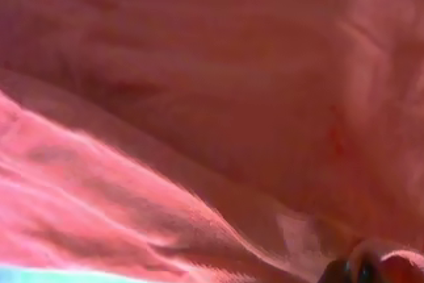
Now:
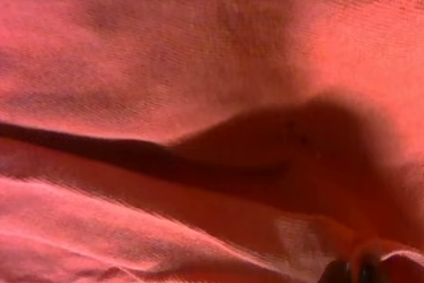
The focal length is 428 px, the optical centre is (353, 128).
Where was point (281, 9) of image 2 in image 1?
[351, 108]
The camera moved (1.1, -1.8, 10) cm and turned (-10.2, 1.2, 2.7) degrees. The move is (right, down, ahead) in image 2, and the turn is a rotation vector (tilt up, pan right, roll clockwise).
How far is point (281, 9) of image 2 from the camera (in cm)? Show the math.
In image 1: (351, 108)
Lens distortion: small
With the camera's turn undone = (351, 108) rotated by (10.2, -1.2, -2.7) degrees = (339, 31)
Shift in x = 339 - 281 = 58 px
Pixels from centre = 339 - 353 = -14 px
Depth = (focal length × move right - pixels from centre × move ahead) / shift = (428 × 1.1 - (-14) × 10) / 58 = (470.8 - (-140)) / 58 = 610.8 / 58 = 10.5 cm
